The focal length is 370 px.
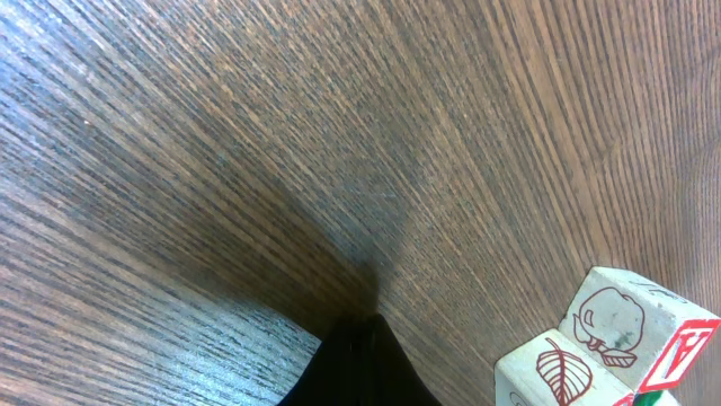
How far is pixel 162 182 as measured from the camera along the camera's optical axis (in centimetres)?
6.5

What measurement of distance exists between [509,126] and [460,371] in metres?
0.08

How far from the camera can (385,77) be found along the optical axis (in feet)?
0.24

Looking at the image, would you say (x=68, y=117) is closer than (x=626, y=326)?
Yes

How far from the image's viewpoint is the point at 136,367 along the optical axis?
0.252 feet

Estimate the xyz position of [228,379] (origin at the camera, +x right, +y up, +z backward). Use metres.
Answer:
(-0.032, -0.042, -0.087)

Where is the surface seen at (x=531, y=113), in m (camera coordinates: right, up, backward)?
(0.043, 0.023, -0.093)

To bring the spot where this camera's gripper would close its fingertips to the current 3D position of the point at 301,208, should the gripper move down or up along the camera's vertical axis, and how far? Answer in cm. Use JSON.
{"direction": "up", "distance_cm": 3.3}

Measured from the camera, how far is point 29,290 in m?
0.06

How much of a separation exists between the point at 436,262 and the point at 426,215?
1.5 centimetres

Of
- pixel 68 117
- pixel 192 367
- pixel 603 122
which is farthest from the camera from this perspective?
pixel 603 122

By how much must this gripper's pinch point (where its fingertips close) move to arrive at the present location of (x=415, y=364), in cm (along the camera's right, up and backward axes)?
(1.8, -1.6, -1.8)

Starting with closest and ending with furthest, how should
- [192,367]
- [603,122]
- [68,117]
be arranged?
1. [68,117]
2. [192,367]
3. [603,122]

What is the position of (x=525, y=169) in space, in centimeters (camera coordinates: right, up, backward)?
(4.5, 0.9, -10.0)

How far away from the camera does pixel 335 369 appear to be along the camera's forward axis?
0.213ft

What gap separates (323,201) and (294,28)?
3.4cm

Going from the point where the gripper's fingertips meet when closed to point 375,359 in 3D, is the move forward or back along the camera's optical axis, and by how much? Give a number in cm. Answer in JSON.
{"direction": "back", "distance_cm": 2.6}

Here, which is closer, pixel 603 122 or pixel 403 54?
pixel 403 54

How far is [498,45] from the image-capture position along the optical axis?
0.08m

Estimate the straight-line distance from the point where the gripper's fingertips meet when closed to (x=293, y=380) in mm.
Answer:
21

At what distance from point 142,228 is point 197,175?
14 millimetres

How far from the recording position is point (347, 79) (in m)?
0.07

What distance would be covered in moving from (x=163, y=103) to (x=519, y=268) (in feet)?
0.35

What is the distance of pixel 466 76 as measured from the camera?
82 millimetres

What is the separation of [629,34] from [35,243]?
5.53 inches

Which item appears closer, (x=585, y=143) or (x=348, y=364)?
(x=348, y=364)

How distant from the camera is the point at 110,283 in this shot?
0.224ft
